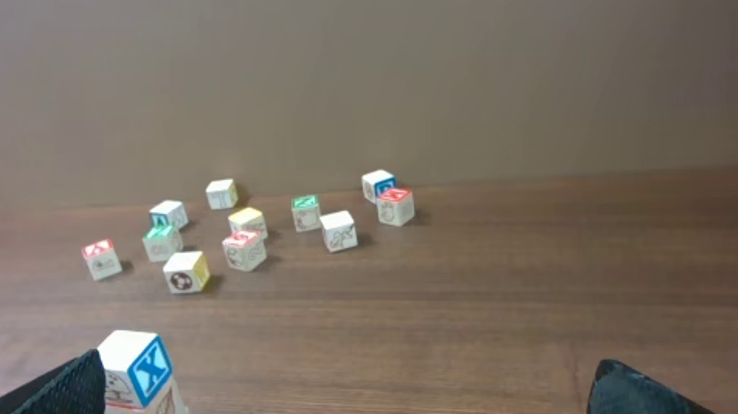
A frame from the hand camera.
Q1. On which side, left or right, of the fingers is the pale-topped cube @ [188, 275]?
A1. Left

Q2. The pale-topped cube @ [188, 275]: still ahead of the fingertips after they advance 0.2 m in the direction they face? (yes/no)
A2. Yes

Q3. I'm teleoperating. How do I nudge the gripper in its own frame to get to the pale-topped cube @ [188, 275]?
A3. 0.153 m left, 0.194 m down, 0.332 m forward

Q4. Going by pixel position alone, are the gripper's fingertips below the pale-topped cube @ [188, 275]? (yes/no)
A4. Yes

